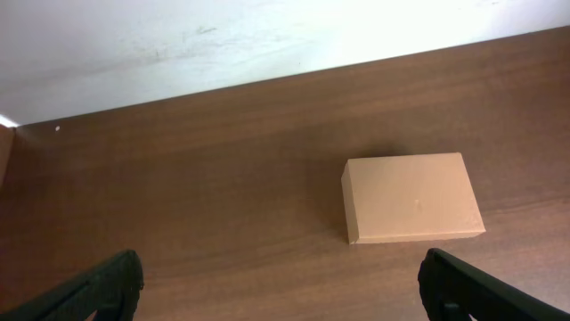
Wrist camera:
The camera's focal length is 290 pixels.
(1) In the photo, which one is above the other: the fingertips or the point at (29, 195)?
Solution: the point at (29, 195)
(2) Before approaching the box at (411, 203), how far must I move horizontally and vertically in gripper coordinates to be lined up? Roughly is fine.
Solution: 20 cm right, then 19 cm down
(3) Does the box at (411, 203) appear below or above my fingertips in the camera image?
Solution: above
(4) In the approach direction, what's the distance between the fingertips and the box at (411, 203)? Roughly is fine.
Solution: approx. 32 cm
